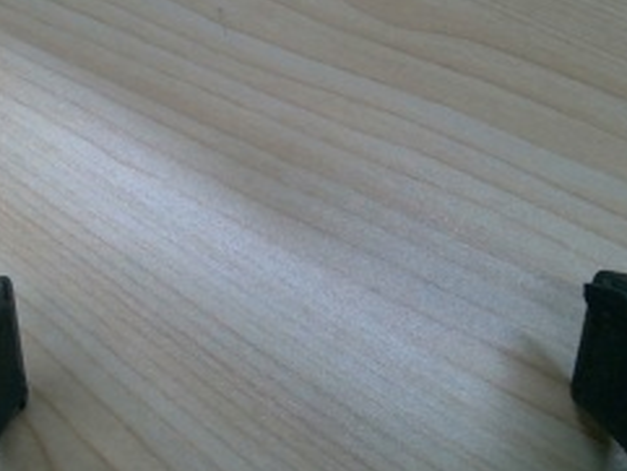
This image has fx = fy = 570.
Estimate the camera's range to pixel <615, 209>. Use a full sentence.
Relative to the camera, pixel <615, 209> sits at a depth of 12 cm.
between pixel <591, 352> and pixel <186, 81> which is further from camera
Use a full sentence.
From the camera's viewpoint, the farther of pixel <591, 352> and pixel <186, 81> is pixel <186, 81>.
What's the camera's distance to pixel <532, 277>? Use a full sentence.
Looking through the camera, pixel <532, 277> is about 11 cm away.
